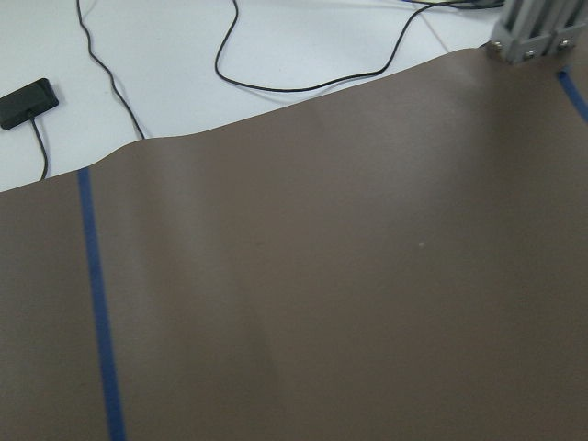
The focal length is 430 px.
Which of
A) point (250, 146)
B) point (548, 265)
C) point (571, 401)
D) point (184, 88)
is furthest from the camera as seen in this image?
point (184, 88)

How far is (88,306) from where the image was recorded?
295 mm

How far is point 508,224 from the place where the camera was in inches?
11.59

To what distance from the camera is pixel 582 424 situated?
23.9cm

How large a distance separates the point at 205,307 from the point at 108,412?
8.5 centimetres

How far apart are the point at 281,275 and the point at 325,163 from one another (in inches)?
3.73

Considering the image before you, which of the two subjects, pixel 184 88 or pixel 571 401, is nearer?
pixel 571 401

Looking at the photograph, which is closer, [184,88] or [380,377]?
[380,377]

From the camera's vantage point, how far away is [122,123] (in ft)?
1.420

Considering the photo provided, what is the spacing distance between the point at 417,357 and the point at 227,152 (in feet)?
0.678

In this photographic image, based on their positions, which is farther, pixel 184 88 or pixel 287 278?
pixel 184 88

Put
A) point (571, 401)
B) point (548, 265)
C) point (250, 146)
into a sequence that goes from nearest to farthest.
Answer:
point (571, 401), point (548, 265), point (250, 146)

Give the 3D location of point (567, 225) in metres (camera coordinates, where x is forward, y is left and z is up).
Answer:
(0.291, -0.187, -0.002)

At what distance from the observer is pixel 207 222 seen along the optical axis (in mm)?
317

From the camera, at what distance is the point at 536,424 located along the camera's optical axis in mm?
242

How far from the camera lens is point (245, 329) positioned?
0.280 meters

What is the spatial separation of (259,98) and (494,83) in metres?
0.215

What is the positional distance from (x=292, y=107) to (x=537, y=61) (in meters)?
0.207

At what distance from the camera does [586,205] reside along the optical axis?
0.296 m

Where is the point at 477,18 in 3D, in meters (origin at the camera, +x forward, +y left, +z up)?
(0.437, -0.188, 0.209)

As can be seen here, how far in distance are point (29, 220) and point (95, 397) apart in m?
0.151

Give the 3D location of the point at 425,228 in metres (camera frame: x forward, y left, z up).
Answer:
(0.299, -0.092, -0.004)

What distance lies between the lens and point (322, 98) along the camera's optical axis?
1.173 feet
